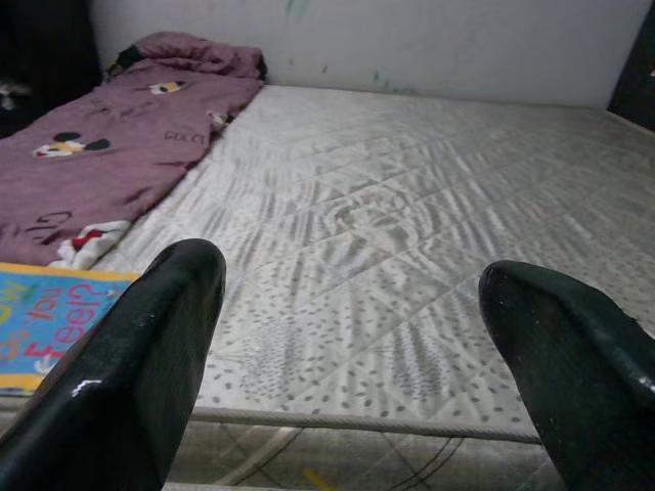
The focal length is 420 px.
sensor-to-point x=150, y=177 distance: 73.2 centimetres
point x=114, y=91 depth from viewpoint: 111.6 centimetres
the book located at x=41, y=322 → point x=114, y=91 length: 88.5 centimetres
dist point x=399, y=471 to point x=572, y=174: 82.4 centimetres
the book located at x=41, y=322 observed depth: 43.7 centimetres
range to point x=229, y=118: 107.7 centimetres
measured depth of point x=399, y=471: 36.6 centimetres
